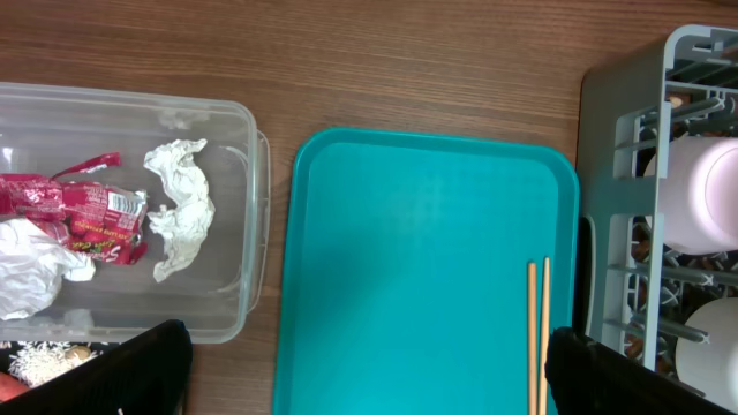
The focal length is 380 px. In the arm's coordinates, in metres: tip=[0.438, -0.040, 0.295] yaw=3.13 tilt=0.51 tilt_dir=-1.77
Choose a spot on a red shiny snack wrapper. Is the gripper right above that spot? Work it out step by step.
Red shiny snack wrapper: pixel (88, 213)
Going straight down, the gripper lands at: (338, 253)
Error right in the picture ~ -0.236 m
Error up in the picture ~ 0.037 m
Picture right, in the arm's axes = (cos(yaw), sin(yaw)) = (cos(3.13), sin(3.13)) = (-1.000, 0.012)
Picture up, in the arm's axes = (-sin(yaw), cos(yaw)) = (-0.012, -1.000)
Move = error right * picture right + error up * picture up = -0.236 * (-1.000, 0.012) + 0.037 * (-0.012, -1.000) = (0.236, -0.040) m
New position = tip + move = (0.438, -0.040) + (0.236, -0.040) = (0.674, -0.080) m
Length of the move = sqrt(0.236**2 + (-0.040)**2) = 0.239 m
Lined up (within 0.02 m)? 0.239 >= 0.02, so no
